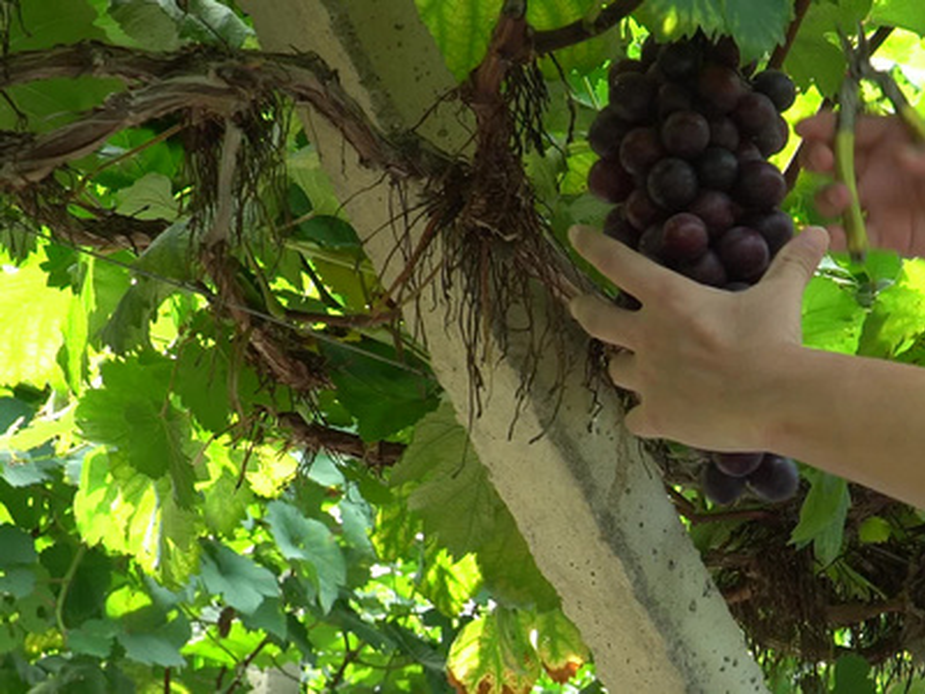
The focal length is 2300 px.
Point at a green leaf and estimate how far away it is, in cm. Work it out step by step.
Location: (142, 422)
Edges: (102, 366), (195, 498)
Size in pixels = sqrt((195 - 102)^2 + (498 - 366)^2) = 161 px
Actual size ≈ 13.5 cm
Depth = focal length * actual size / size in pixels = 2300 * 13.5 / 161 = 192.9 cm
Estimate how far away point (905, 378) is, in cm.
116.9
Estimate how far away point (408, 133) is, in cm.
137.0
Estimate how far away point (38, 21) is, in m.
1.546
